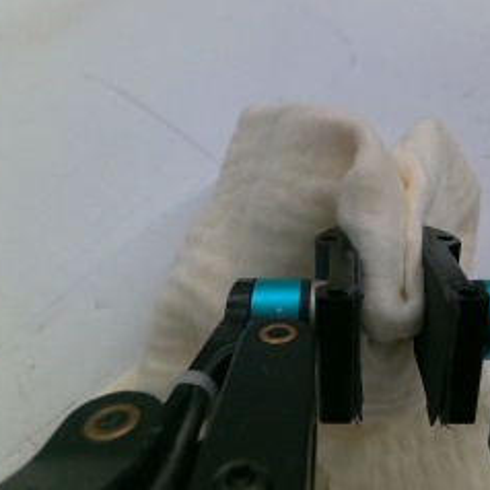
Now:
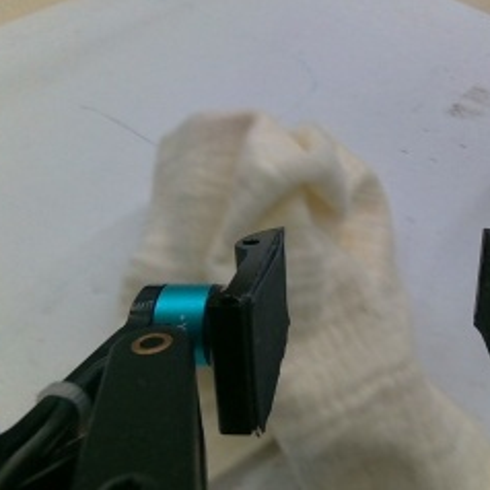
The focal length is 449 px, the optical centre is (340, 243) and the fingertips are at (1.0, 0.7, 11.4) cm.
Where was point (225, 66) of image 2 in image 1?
[252, 35]
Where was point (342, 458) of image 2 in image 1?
out of view
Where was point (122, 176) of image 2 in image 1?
[132, 162]
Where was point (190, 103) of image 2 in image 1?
[218, 77]
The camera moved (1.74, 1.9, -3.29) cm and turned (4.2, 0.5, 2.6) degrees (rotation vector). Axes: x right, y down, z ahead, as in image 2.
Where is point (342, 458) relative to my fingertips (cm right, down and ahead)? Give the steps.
Same point in image 1: out of view, so can't triangulate
Depth by eye: about 16.5 cm
Right of the camera = (x - centre x) * depth / focal length = (342 - 340) * 16.5 / 449 = 0.1 cm
Down from the camera = (y - centre y) * depth / focal length = (458 - 243) * 16.5 / 449 = 7.9 cm
Offset = (right, down, depth) - fingertips = (0.1, 7.9, 16.5) - (1.0, 0.7, 11.4) = (-0.9, 7.2, 5.1) cm
Between the fingers? no
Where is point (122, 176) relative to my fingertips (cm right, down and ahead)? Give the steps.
Same point in image 1: (132, 162)
Lens distortion: small
Without the rotation = (132, 162) rotated by (-4.2, -0.5, -2.6) degrees = (127, 205)
Parallax in y = 205 - 176 = 29 px
Pixels from centre = 205 - 243 = -38 px
Depth = (focal length * move down - pixels from centre * move ahead) / parallax = (449 * 1.9 - (-38) * (-3.29)) / 29 = (853.1 - 125.02) / 29 = 728.08 / 29 = 25.1 cm
Right of the camera = (x - centre x) * depth / focal length = (122 - 340) * 25.1 / 449 = -12.2 cm
Down from the camera = (y - centre y) * depth / focal length = (176 - 243) * 25.1 / 449 = -3.7 cm
Offset = (right, down, depth) - fingertips = (-12.2, -3.7, 25.1) - (1.0, 0.7, 11.4) = (-13.2, -4.4, 13.7) cm
Between the fingers? no
